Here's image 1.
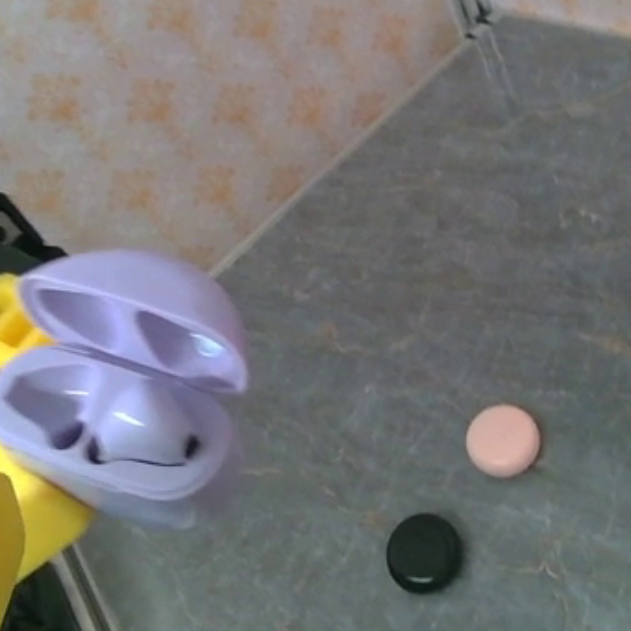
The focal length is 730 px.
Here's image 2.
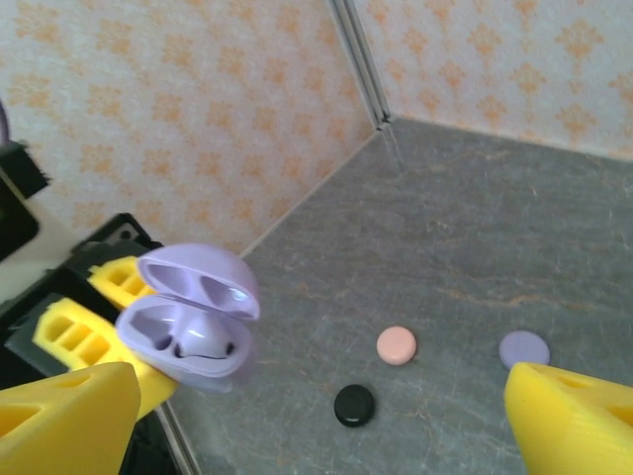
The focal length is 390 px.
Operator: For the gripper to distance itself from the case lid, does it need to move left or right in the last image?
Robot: right
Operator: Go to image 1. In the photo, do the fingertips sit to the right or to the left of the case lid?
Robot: right
